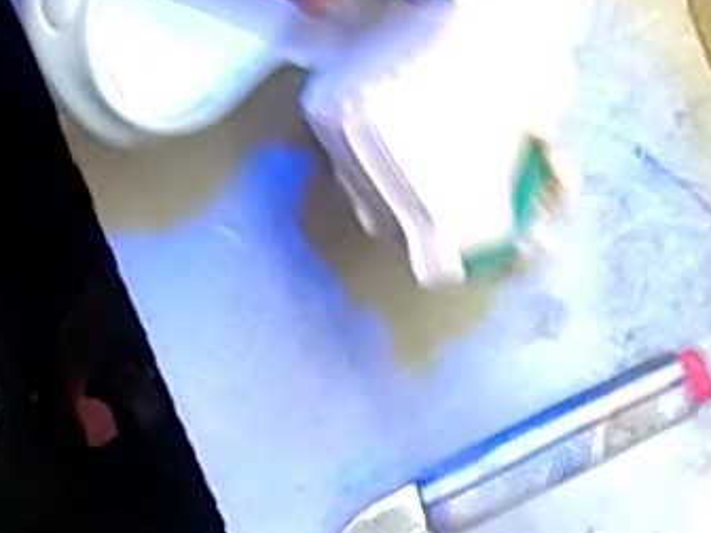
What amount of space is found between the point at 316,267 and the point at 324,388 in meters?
0.051

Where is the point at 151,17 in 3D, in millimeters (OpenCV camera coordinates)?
(-65, -79, 388)

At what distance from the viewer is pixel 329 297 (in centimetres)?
50.7

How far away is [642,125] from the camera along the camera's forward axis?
52.9 centimetres

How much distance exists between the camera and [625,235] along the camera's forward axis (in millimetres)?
519

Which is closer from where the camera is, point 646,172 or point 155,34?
point 155,34

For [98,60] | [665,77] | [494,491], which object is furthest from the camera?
[665,77]

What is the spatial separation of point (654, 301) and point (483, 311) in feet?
0.234

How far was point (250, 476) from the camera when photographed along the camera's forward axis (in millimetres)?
487

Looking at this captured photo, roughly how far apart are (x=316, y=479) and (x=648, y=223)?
176 mm

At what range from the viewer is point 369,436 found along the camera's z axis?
0.492 meters

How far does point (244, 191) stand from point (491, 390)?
13.2 centimetres

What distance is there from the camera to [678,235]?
519 mm

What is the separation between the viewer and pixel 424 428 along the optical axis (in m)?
0.494

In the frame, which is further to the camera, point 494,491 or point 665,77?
point 665,77

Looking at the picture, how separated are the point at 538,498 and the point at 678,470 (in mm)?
57

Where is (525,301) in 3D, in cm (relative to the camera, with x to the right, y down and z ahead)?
(7.0, 1.5, 50.8)

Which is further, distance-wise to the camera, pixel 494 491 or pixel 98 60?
pixel 494 491

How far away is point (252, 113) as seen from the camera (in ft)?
1.688

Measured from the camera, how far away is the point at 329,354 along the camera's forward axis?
0.502 m

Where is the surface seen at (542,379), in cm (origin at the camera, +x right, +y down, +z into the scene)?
(7.6, 4.6, 50.1)

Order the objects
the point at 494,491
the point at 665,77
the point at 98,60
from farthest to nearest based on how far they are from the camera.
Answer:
the point at 665,77, the point at 494,491, the point at 98,60

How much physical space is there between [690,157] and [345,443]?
0.625 feet
